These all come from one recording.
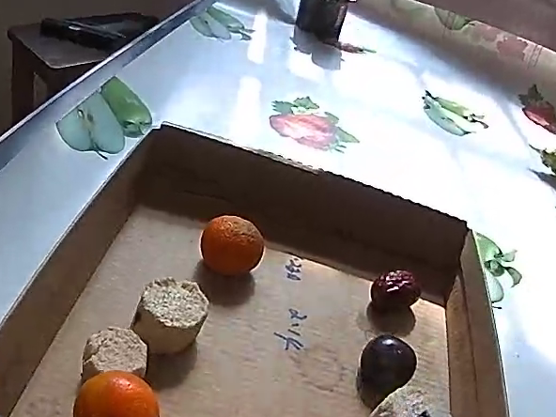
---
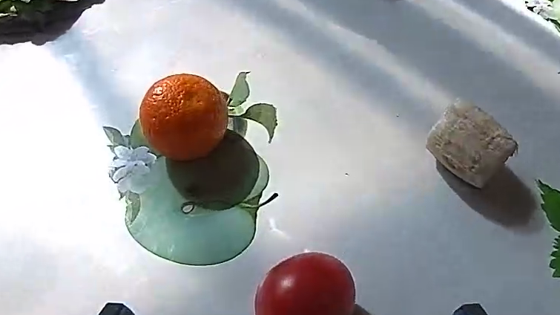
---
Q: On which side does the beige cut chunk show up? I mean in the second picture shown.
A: Right
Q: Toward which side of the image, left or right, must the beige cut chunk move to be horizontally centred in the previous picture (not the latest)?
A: Right
